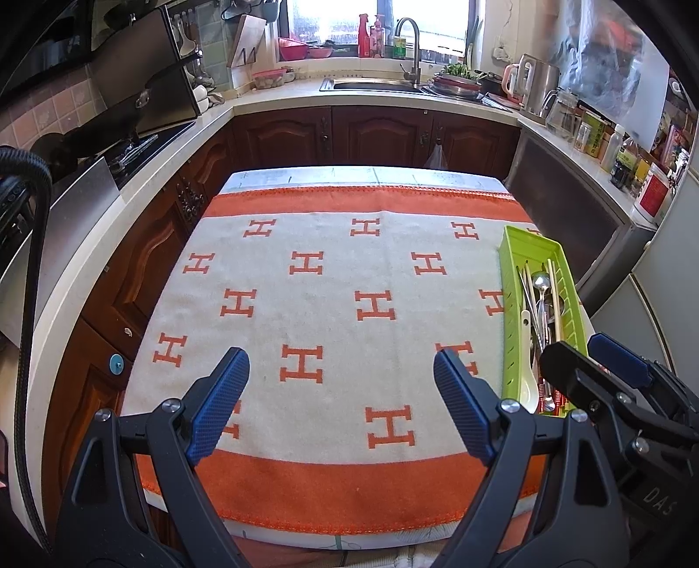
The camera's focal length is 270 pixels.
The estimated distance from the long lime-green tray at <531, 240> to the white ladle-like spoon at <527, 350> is 0.211 meters.
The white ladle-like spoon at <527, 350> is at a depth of 0.244 meters.
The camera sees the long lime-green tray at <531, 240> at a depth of 0.363 meters.
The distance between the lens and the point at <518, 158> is 0.828 meters.
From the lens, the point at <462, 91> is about 0.858 meters away.
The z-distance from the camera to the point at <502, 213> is 0.468 meters.
